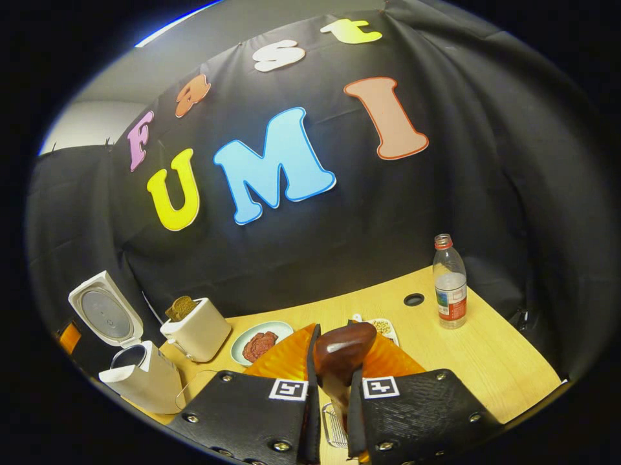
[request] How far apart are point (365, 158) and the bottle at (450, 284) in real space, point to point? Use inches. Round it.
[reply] About 16 in
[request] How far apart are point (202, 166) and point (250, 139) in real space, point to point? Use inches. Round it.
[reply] About 9 in
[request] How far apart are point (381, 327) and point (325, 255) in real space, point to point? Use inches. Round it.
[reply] About 11 in
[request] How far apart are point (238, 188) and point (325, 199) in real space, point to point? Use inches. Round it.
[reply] About 11 in
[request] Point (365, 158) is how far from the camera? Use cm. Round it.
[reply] About 51 cm
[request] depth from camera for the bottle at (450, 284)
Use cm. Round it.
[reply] About 28 cm
